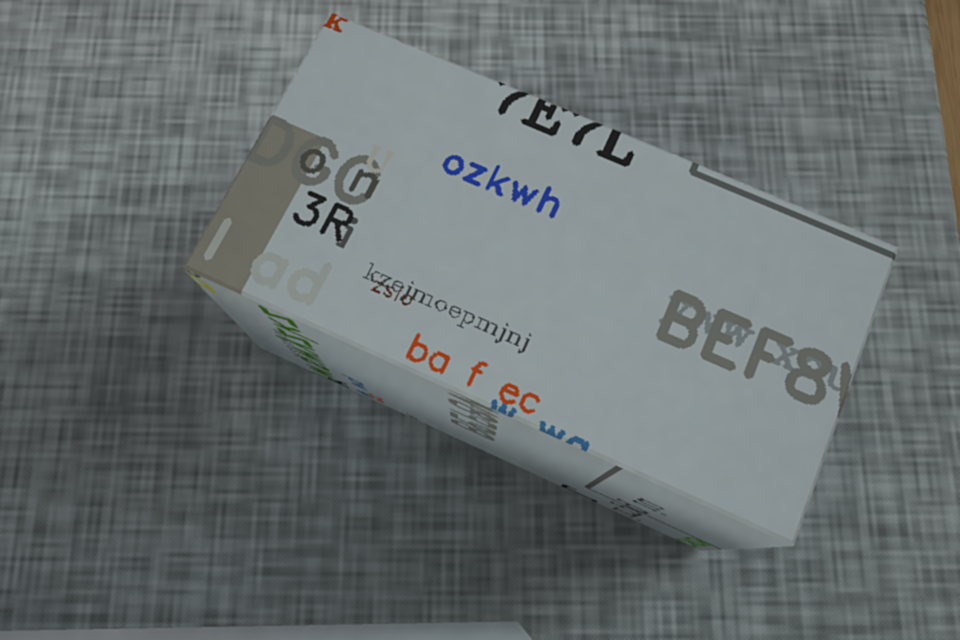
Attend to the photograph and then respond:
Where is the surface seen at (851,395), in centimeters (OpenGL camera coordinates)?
(10.8, -2.2, -25.9)

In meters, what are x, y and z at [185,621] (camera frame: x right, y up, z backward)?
(-0.080, -0.082, -0.241)

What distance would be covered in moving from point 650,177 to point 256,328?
0.343ft

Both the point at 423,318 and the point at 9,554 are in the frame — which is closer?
the point at 423,318

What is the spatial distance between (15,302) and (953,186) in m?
0.986

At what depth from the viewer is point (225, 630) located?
226 millimetres

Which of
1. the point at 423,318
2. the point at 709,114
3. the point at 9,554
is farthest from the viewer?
the point at 709,114

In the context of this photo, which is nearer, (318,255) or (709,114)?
(318,255)

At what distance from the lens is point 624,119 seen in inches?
11.10

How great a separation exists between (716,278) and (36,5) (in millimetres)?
239

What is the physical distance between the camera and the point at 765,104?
28.4 cm

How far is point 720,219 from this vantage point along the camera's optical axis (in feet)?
0.634

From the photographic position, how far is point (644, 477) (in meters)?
0.179

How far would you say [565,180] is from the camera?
0.195 m

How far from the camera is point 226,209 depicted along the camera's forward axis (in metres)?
0.193

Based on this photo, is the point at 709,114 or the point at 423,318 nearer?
the point at 423,318

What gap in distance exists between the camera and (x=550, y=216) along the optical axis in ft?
0.633

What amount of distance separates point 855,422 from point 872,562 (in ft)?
0.128

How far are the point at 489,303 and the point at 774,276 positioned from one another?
6.1cm

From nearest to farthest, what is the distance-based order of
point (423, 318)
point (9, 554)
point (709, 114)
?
1. point (423, 318)
2. point (9, 554)
3. point (709, 114)

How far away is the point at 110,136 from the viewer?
0.278 meters

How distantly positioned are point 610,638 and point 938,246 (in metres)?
0.154

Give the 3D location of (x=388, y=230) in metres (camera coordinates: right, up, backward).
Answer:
(-0.020, 0.019, -0.192)
